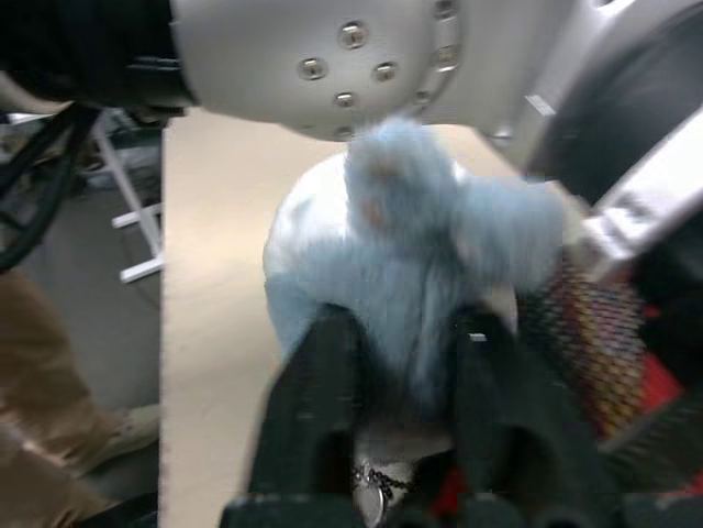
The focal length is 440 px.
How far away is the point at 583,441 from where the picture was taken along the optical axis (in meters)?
0.060

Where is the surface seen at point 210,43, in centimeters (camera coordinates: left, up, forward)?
(2.6, 4.2, 8.2)

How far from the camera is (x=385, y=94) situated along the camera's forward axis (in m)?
0.094

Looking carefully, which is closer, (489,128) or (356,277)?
(356,277)

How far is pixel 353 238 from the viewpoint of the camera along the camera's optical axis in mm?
80

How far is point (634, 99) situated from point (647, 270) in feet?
0.101

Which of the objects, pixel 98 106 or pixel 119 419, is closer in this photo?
pixel 98 106

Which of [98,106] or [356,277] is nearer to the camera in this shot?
[356,277]

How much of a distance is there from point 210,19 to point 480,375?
79mm

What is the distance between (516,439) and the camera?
61 mm

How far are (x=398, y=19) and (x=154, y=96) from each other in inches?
2.13

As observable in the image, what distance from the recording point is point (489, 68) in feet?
0.306

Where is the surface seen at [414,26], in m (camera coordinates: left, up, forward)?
(-0.013, 0.046, 0.085)

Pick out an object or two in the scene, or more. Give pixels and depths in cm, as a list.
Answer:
- fuzzy pale-blue charm [423,237]: 7.4 cm

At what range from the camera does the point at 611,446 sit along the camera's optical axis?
80 millimetres

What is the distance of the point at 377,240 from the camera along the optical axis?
0.254 ft

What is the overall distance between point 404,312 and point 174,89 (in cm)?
6.8

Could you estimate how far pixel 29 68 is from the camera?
98 mm
